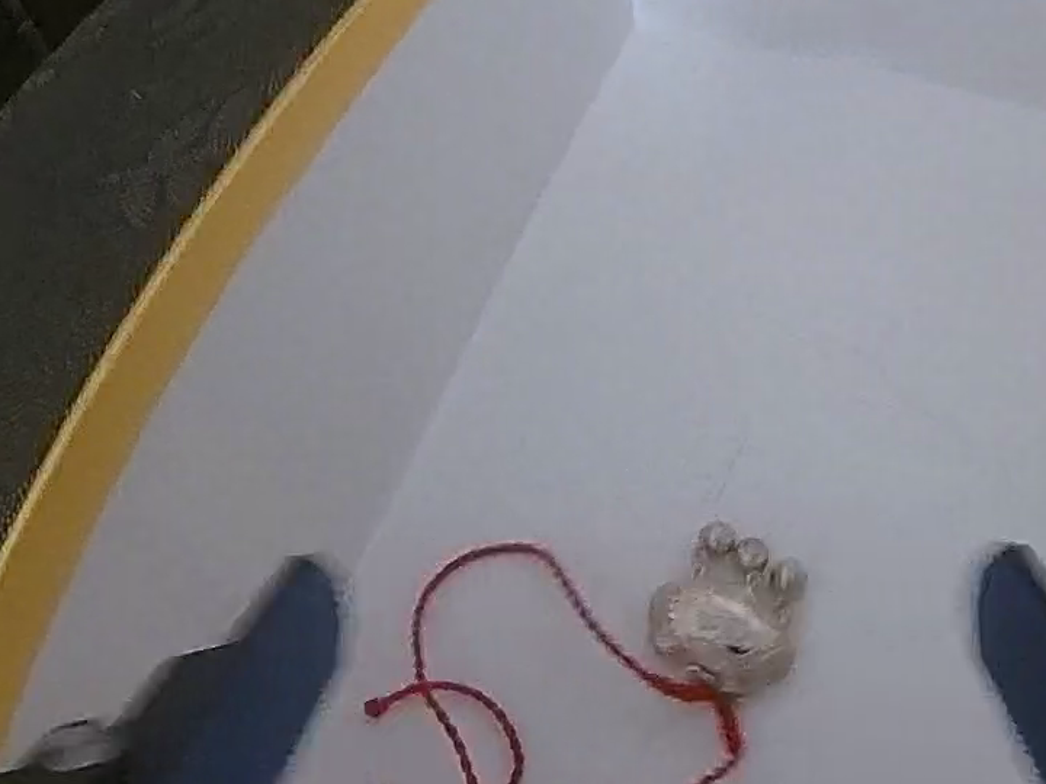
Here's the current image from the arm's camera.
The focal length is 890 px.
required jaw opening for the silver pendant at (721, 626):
1.2 inches
